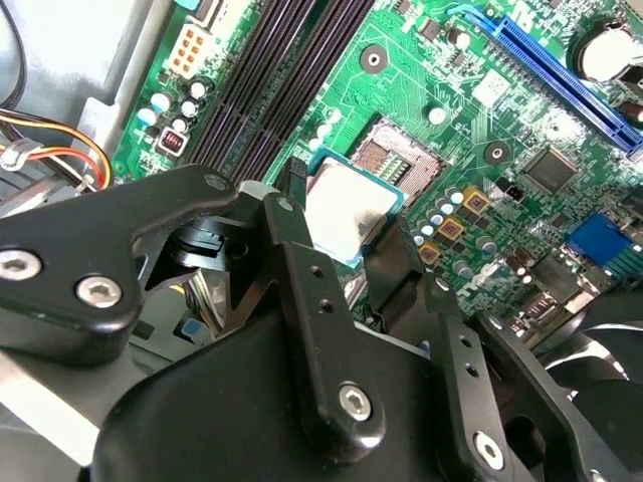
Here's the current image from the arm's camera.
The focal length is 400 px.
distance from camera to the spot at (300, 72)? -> approximately 16.9 cm
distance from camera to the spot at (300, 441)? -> approximately 6.0 cm
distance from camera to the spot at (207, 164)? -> approximately 18.9 cm
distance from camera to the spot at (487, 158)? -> approximately 19.2 cm
